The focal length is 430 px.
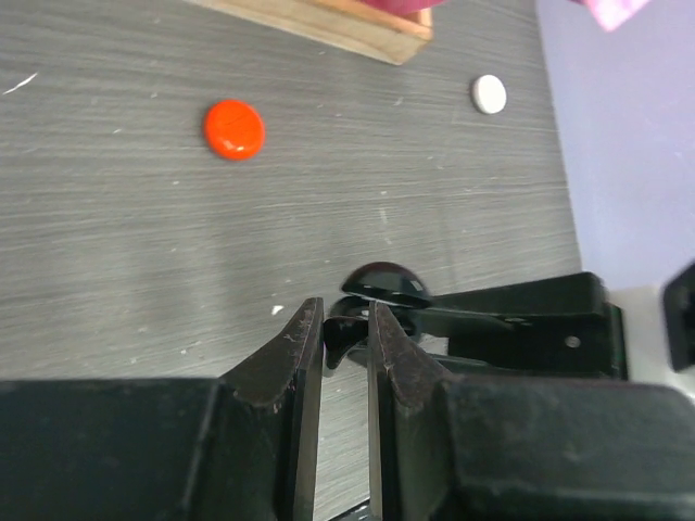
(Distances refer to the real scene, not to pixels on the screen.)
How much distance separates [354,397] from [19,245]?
288 millimetres

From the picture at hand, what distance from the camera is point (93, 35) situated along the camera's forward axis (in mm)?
310

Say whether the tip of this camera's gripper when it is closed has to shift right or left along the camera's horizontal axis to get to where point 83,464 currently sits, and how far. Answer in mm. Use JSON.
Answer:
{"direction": "left", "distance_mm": 17}

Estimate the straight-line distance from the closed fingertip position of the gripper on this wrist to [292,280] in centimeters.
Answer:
23.2

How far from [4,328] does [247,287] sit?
6.31 inches

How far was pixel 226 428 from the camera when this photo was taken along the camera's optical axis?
0.129 ft

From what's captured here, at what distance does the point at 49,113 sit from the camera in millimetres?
289

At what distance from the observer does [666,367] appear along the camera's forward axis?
18.8cm

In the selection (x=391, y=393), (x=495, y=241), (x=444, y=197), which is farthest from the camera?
(x=495, y=241)

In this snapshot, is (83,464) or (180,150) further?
(180,150)

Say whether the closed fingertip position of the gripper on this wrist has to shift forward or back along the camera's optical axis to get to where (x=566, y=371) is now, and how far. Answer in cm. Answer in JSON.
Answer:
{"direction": "forward", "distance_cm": 5.7}

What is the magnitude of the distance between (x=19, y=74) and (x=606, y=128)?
0.718 meters

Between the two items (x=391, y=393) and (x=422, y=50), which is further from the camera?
(x=422, y=50)

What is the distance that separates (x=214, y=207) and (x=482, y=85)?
0.388 m

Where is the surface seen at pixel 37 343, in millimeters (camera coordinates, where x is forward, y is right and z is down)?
(271, -200, 52)

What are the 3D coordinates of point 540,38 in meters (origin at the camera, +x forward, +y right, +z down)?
(0.663, 0.303, -0.352)

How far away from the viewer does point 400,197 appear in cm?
45.9

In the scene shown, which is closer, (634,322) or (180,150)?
(634,322)

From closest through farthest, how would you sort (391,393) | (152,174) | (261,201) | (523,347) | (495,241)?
(391,393), (523,347), (152,174), (261,201), (495,241)

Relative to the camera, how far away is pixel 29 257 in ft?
0.898

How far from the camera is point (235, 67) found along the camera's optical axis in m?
0.369

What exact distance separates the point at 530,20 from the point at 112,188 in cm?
65.8

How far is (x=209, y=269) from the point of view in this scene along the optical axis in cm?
33.7

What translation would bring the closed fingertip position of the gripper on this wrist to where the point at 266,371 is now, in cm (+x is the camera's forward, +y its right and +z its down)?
(-6.5, -1.4, 0.5)

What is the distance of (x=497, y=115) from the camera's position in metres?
0.576

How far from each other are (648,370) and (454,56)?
46.6cm

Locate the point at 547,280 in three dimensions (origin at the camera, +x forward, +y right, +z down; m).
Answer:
(0.213, 0.101, 0.009)
